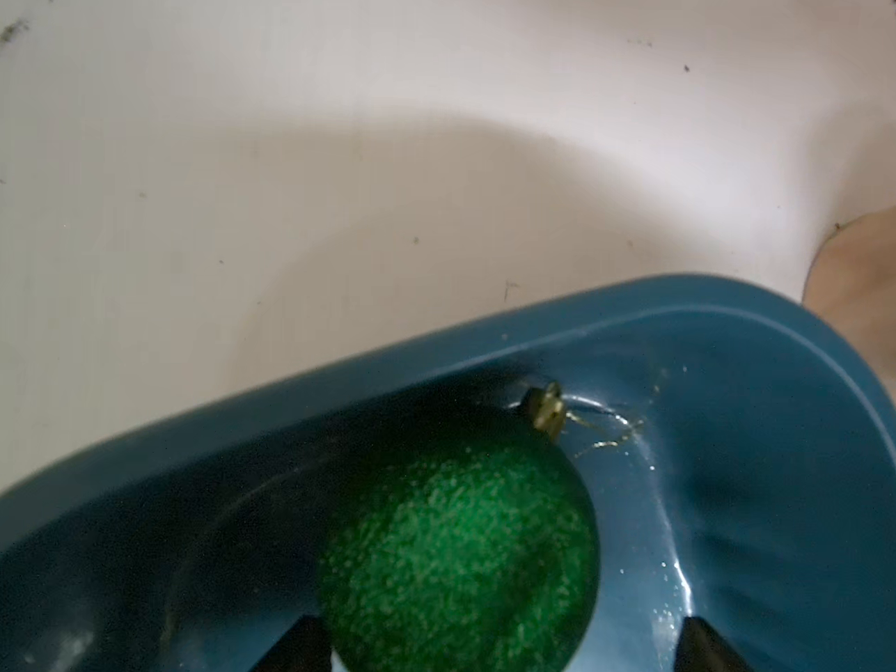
Where is the glittery green bauble at pixel (458,583) vertically relative to where my hand is pointing, in the wrist camera image, in centimeters? Roughly is fine.
up: 2 centimetres
How far off is the glittery green bauble at pixel (458,583) from whoever took this picture, in centimeters? Roughly is fine.
8 centimetres
